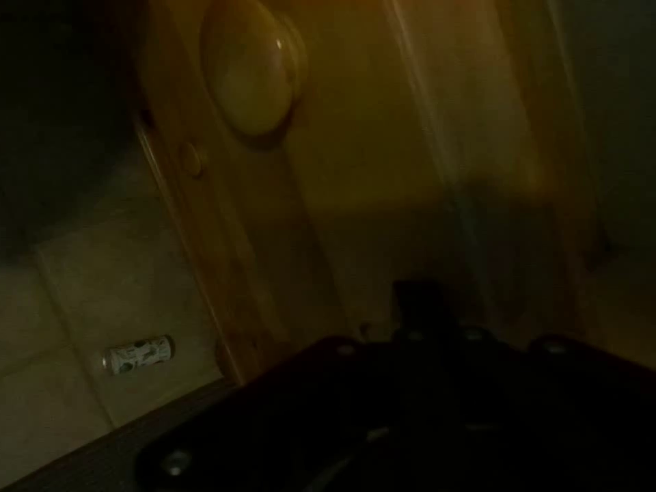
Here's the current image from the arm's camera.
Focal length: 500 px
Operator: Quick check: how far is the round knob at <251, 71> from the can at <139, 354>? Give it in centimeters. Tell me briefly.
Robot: Looks like 69.2 centimeters.
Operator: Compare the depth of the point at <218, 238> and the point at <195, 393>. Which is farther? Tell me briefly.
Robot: That's the point at <195, 393>.
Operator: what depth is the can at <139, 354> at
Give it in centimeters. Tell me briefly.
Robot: It's roughly 77.1 centimeters from the lens.
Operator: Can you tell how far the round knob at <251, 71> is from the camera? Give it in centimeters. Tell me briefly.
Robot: It's roughly 17.4 centimeters from the lens.
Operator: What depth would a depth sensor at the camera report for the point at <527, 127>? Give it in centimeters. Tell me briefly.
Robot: Somewhere near 15.2 centimeters.
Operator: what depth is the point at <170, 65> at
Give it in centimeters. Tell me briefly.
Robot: Maybe 59.2 centimeters.
